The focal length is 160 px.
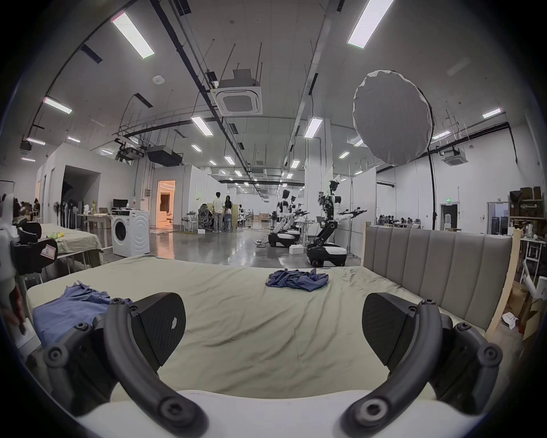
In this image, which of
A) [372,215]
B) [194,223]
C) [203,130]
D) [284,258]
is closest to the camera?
[372,215]

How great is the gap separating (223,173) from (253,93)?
6.02 m

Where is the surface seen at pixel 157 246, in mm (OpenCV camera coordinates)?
(-2833, 656, 3274)

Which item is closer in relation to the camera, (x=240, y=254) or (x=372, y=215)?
(x=372, y=215)

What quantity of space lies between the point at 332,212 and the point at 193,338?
2688mm

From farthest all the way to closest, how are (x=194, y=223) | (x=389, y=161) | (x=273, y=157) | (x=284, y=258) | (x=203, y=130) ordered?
(x=273, y=157) > (x=194, y=223) > (x=203, y=130) > (x=284, y=258) > (x=389, y=161)

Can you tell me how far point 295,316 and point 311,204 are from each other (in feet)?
19.76

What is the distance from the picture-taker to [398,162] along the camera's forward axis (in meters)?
1.07

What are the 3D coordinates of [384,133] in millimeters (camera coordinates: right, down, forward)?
(958, -740, 1054)

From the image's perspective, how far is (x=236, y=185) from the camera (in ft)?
26.74

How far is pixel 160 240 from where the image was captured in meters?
3.92

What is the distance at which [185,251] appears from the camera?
10.439 feet

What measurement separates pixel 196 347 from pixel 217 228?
689.7cm

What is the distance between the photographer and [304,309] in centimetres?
60.6

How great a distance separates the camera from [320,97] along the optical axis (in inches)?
179.69

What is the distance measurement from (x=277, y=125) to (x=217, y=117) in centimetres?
347.1

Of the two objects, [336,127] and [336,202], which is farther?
[336,127]

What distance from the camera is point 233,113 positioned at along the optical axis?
10.884 feet

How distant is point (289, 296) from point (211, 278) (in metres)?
0.48

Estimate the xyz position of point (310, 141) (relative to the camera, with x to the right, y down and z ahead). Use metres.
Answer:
(1.575, -3.306, 6.323)

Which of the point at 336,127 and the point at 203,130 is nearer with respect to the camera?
the point at 203,130

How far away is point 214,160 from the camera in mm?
7926

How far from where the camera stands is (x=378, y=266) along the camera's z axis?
98.3cm
